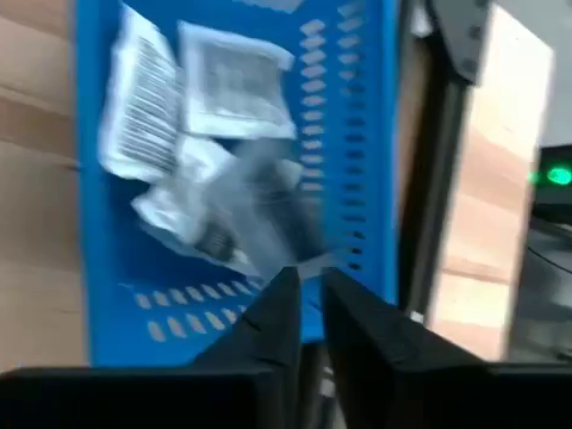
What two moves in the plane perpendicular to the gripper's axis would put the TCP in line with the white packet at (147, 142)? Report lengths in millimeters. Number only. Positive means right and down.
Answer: -53, -34
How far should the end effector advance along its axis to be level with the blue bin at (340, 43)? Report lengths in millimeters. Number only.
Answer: 86
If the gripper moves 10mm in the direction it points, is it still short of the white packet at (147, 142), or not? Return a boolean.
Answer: true
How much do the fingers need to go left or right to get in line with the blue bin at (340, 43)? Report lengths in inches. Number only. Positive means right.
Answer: +0.6
